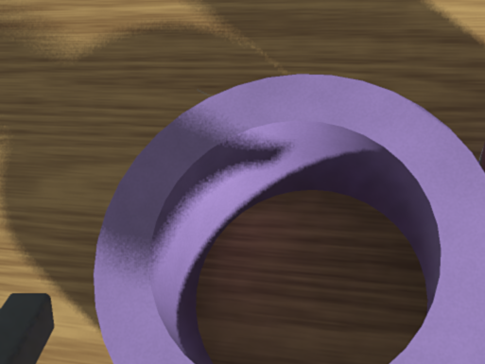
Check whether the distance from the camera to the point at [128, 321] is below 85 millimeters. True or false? False.
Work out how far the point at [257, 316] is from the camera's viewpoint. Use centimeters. 20.3 centimeters.
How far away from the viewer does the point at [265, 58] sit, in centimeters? 24.8 centimeters.
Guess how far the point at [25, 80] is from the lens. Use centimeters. 26.8 centimeters.
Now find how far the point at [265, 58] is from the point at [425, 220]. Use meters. 0.106 meters.
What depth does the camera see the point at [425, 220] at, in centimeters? 17.0 centimeters.
